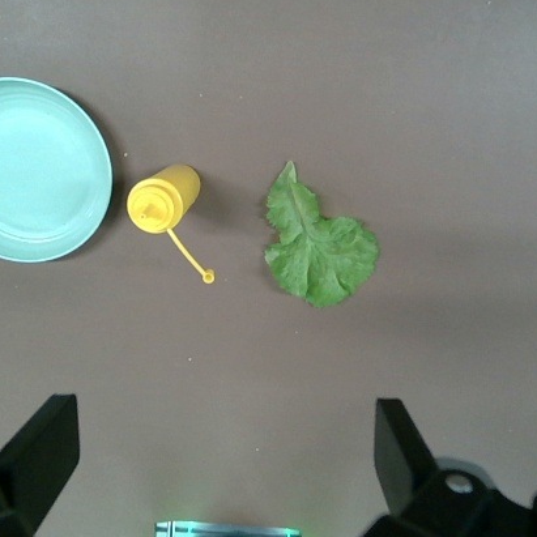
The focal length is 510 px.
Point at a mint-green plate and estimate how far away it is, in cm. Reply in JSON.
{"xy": [17, 169], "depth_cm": 55.6}
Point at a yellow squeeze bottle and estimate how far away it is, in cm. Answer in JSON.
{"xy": [163, 199], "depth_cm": 41.6}
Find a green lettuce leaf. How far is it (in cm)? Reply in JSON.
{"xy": [319, 250], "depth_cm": 57.4}
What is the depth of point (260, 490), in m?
0.662
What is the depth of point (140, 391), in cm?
62.6
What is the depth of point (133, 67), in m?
0.536
